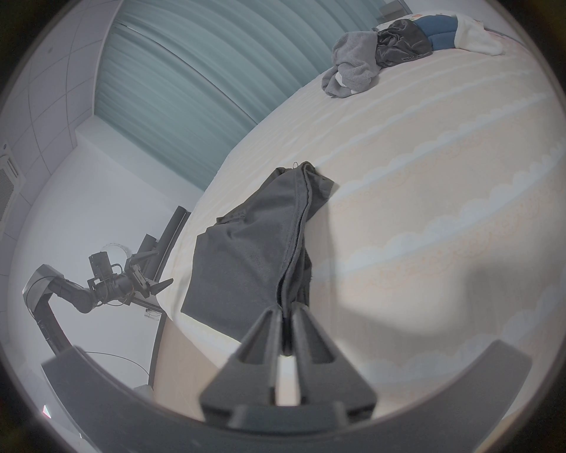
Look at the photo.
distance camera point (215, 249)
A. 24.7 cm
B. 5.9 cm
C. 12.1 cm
A
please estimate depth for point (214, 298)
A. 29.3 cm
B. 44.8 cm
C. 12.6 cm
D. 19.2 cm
D
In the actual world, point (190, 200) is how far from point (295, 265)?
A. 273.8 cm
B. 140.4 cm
A
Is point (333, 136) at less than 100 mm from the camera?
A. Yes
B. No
B
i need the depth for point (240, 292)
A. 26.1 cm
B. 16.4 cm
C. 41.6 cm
B
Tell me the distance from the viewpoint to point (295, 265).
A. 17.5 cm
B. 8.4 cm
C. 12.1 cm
C
